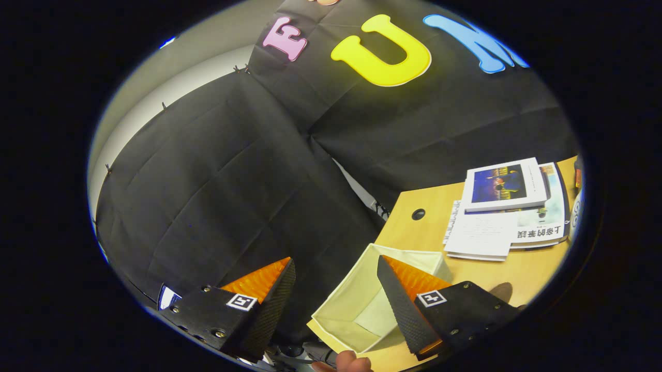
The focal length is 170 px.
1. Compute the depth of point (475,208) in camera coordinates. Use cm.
Roughly 31.2 cm from the viewpoint.
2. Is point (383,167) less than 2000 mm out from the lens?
yes
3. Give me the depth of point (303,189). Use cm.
I'd estimate 90.1 cm.
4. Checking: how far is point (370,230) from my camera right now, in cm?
The depth is 104.3 cm.
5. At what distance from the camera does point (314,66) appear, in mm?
Looks like 566 mm.
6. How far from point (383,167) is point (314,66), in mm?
663 mm or so.
